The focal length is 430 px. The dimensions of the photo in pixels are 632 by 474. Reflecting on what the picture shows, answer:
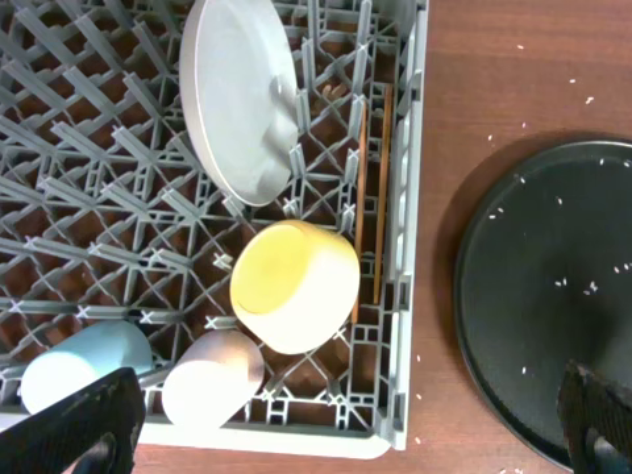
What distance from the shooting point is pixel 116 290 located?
1.444 feet

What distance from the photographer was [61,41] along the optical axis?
0.457 m

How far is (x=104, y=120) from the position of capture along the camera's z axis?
18.79 inches

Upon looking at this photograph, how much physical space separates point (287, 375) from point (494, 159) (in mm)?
328

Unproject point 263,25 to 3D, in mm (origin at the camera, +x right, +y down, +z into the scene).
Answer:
(-46, -192, 392)

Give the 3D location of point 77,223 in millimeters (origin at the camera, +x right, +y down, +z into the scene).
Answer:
(-242, -14, 456)

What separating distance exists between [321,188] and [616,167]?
0.343 meters

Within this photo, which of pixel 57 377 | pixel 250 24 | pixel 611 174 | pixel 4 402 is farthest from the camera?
pixel 611 174

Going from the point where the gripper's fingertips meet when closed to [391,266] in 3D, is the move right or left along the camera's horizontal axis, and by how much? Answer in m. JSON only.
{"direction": "right", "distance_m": 0.064}

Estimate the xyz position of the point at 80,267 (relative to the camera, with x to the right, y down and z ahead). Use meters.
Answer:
(-0.232, 0.031, 0.446)

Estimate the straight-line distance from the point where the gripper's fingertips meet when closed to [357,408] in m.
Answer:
0.349

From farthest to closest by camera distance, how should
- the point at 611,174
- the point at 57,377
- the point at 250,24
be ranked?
the point at 611,174 > the point at 250,24 > the point at 57,377

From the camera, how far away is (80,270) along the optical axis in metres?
0.445

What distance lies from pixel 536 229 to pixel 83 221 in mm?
482

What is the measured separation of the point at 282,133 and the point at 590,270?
1.204ft

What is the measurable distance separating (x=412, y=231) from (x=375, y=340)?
0.132 m

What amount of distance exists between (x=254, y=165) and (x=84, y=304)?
215 mm

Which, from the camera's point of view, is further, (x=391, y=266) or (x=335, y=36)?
(x=335, y=36)

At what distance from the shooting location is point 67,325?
0.439 m

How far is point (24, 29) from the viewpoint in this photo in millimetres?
490

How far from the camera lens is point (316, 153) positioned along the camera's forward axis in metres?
0.470

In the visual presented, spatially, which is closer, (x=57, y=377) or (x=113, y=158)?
(x=57, y=377)

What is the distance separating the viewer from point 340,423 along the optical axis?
415 millimetres

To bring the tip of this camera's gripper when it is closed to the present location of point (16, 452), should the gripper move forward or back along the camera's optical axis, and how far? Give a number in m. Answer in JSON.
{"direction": "back", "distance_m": 0.030}

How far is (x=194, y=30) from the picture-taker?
31.2 cm

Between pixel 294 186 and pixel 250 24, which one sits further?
pixel 294 186

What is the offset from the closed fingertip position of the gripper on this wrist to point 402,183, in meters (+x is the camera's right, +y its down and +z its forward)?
(0.073, -0.083, 0.297)
